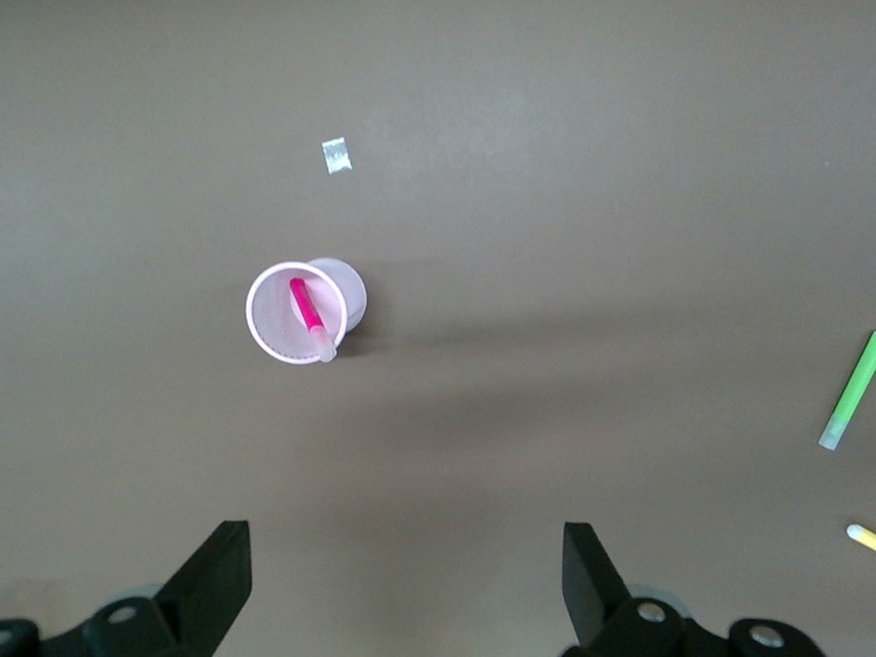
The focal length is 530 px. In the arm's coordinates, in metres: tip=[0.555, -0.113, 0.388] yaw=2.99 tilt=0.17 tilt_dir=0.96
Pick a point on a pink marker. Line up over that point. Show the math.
Pink marker: at (311, 318)
Going straight down, the gripper lands at: (460, 304)
Error right in the image ≈ -0.136 m
Error up in the image ≈ -0.001 m
Image right, in the arm's axes = (cos(yaw), sin(yaw)) = (cos(2.99), sin(2.99)) = (-0.989, 0.151)
Image up, in the arm's axes = (-sin(yaw), cos(yaw)) = (-0.151, -0.989)
Move = error right * image right + error up * image up = -0.136 * (-0.989, 0.151) + (-0.001) * (-0.151, -0.989) = (0.135, -0.020) m
New position = tip + move = (0.555, -0.113) + (0.135, -0.020) = (0.690, -0.133) m
Length of the move = sqrt(0.135^2 + (-0.020)^2) = 0.136 m
Lined up before the move (within 0.02 m)? 0.136 >= 0.02, so no
